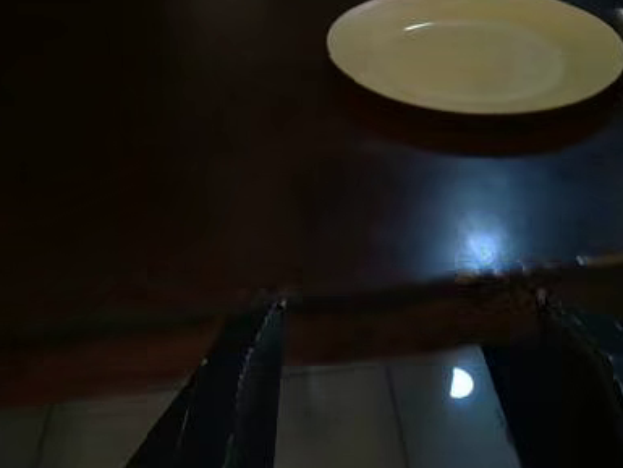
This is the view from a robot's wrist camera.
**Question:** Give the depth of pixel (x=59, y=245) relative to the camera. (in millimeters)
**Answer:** 322

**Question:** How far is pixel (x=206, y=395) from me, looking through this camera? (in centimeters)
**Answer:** 8.2

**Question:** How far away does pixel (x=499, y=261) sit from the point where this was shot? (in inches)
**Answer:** 11.5

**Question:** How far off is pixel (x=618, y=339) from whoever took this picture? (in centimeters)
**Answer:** 8.5

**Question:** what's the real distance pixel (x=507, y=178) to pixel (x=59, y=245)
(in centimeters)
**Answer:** 22.5

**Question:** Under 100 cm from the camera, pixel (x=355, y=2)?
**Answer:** Yes.

